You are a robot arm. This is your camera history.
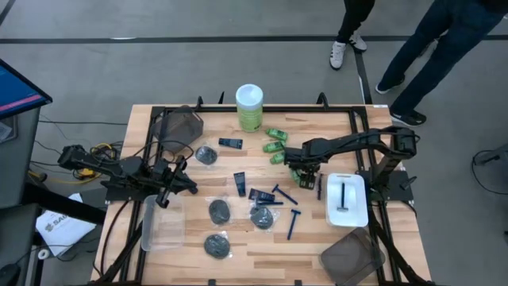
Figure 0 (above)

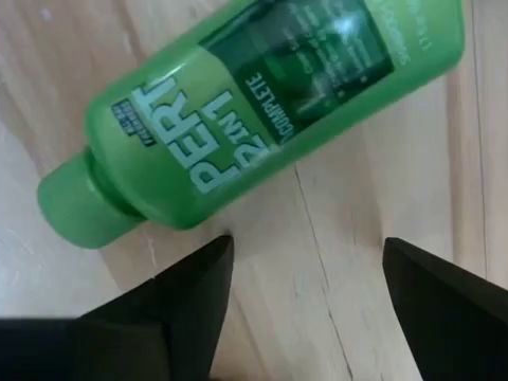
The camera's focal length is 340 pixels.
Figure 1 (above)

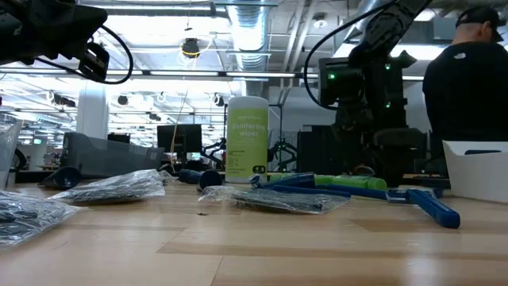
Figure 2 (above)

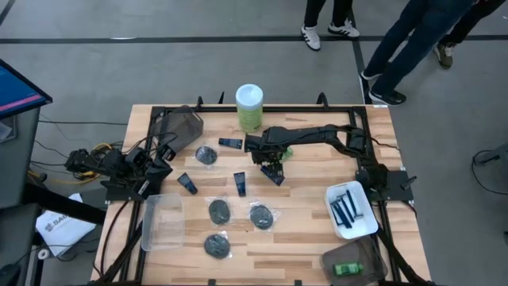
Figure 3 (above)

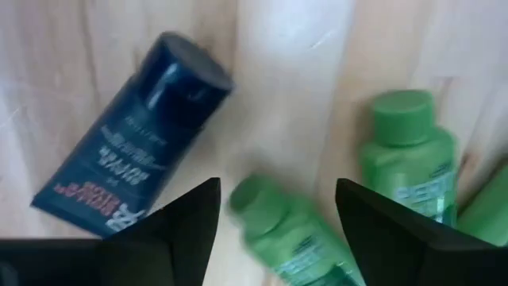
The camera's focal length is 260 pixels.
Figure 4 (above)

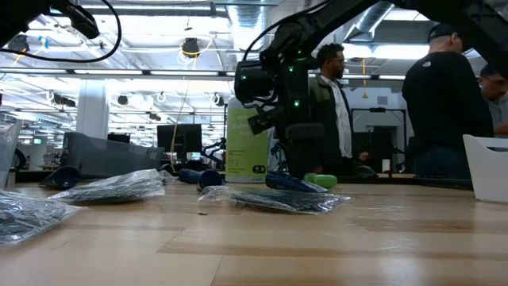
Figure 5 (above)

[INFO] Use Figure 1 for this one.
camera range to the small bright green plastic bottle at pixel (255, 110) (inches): 3
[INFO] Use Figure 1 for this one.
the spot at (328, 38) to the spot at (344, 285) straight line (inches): 3
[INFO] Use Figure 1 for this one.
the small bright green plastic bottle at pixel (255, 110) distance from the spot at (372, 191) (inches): 2
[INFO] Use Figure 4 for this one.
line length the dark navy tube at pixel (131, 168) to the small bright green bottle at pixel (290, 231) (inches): 3
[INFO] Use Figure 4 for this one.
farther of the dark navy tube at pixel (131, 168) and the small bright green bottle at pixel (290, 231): small bright green bottle
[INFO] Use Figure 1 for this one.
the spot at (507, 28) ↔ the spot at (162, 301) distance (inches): 4
